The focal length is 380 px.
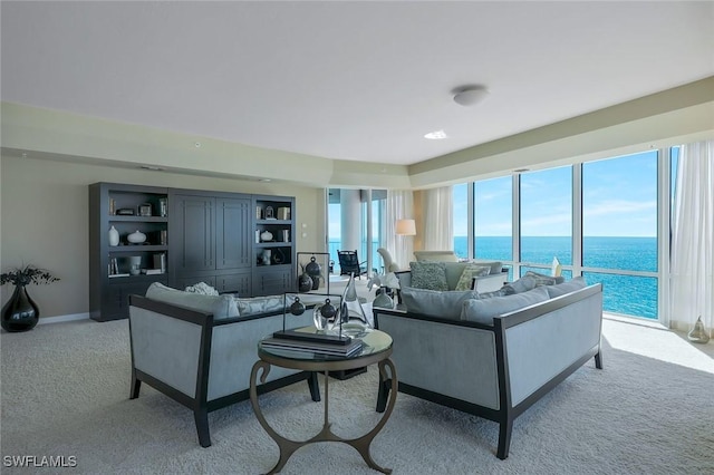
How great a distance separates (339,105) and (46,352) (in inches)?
161

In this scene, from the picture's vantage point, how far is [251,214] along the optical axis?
6867mm

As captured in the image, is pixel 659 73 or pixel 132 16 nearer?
pixel 132 16

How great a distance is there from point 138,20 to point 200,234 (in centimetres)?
404

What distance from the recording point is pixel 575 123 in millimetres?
4785

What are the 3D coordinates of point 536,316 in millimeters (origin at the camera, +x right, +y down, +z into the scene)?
(1154, 507, 2422)

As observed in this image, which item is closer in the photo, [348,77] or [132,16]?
[132,16]

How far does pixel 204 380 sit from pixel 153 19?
94.7 inches

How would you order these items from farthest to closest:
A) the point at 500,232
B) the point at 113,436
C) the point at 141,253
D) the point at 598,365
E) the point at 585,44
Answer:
1. the point at 500,232
2. the point at 141,253
3. the point at 598,365
4. the point at 585,44
5. the point at 113,436

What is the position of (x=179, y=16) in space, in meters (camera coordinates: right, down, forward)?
(-1.20, -1.49, 2.53)

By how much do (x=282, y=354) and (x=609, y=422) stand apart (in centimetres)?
222

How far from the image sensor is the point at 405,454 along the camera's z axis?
2.12 m

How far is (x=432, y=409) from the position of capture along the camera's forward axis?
265 cm

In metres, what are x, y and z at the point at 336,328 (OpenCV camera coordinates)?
(-0.12, 0.55, 2.27)

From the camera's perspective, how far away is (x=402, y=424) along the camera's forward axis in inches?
96.3

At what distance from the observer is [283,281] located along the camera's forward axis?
7477 millimetres

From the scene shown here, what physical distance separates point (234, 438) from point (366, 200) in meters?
7.23

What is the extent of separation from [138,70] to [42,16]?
0.84 meters

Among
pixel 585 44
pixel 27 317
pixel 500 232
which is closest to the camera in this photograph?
pixel 585 44

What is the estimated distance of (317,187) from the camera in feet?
27.0

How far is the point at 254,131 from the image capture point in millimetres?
5309

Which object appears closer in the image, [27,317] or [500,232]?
[27,317]

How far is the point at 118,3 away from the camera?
2389 mm
